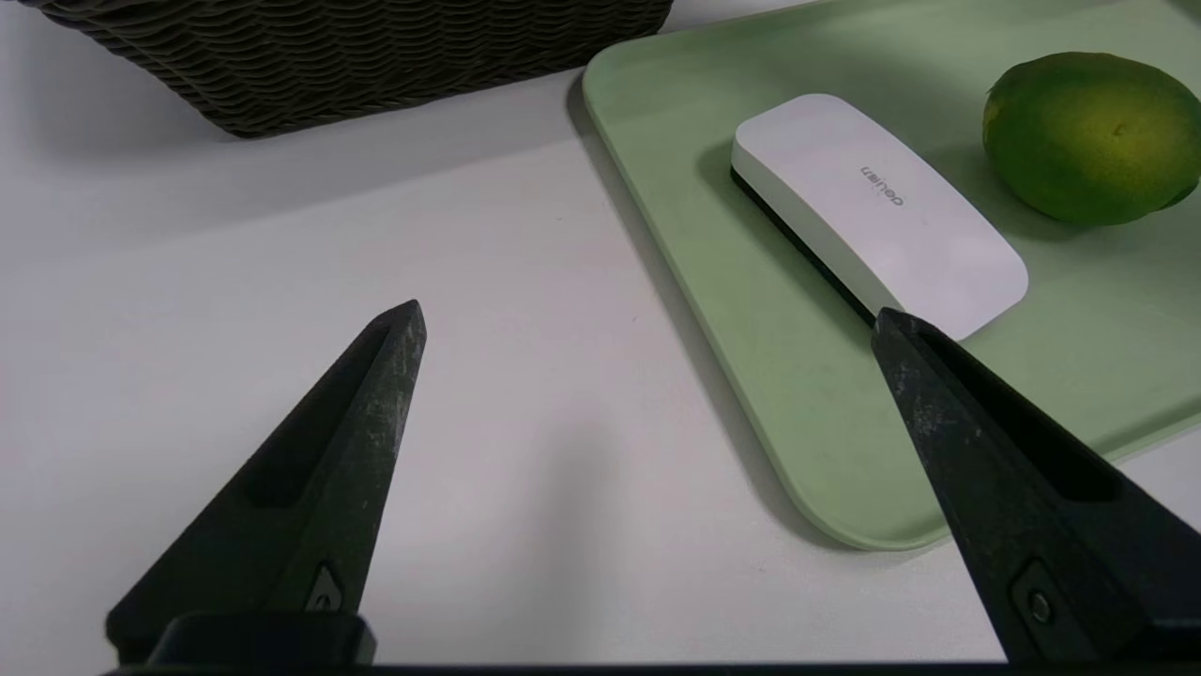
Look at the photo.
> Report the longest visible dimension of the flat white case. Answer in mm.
127
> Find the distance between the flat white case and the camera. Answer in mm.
236
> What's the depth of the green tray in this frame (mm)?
236
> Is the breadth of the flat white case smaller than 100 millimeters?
yes
